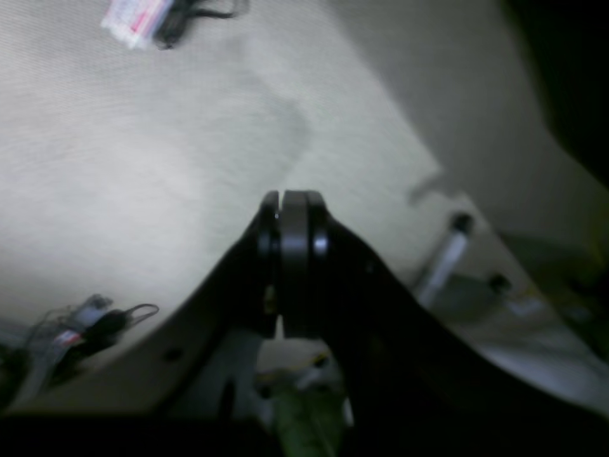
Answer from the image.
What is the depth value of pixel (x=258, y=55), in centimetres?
22.3 cm
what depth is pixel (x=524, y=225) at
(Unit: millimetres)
320 mm
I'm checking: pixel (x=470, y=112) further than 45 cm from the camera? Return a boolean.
false
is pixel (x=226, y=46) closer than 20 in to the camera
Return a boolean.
true
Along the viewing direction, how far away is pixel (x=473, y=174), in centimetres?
28.6 cm
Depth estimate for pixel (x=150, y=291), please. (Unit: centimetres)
32.7 cm
